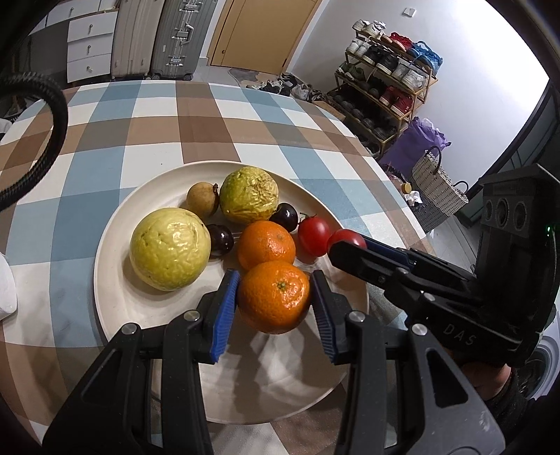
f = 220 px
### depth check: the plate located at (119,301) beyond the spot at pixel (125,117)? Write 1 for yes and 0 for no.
0

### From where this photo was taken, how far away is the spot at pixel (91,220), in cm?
12.9 centimetres

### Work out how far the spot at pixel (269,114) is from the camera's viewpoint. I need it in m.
0.341 metres

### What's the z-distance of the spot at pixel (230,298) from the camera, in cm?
9.8 centimetres

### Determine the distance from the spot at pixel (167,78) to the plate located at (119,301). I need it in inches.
64.3 inches

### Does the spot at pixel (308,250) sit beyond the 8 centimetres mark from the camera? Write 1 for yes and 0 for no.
1

